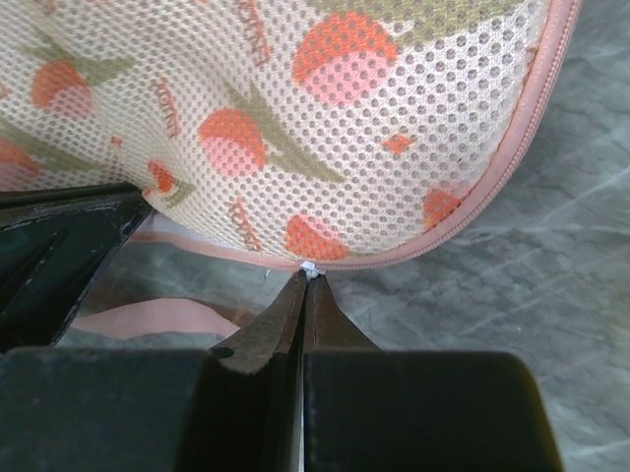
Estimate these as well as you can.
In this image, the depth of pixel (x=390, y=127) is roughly 0.106m.
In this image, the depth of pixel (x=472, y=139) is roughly 0.100m.
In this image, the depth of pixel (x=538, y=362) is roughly 0.161m.
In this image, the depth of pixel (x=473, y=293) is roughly 0.159m.
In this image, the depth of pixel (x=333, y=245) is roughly 0.127m.
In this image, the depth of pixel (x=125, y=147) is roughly 0.160m.
